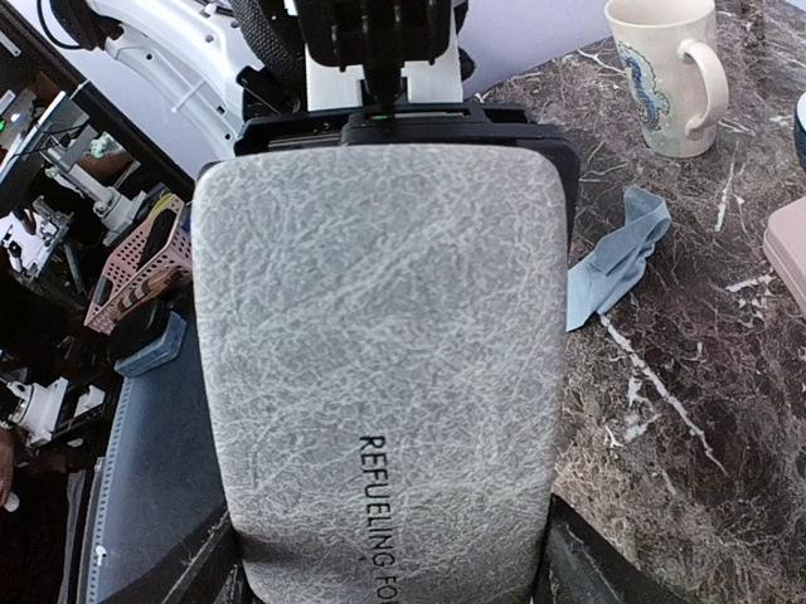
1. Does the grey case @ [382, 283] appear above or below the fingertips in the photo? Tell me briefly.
In the photo, the grey case @ [382, 283] is above the fingertips.
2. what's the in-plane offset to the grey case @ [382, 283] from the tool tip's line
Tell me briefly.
Move 0.2 centimeters to the left and 6.1 centimeters up to align with the grey case @ [382, 283].
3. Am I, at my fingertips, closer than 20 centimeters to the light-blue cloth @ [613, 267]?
No
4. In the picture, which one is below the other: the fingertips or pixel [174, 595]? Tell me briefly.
Pixel [174, 595] appears below the fingertips in the picture.
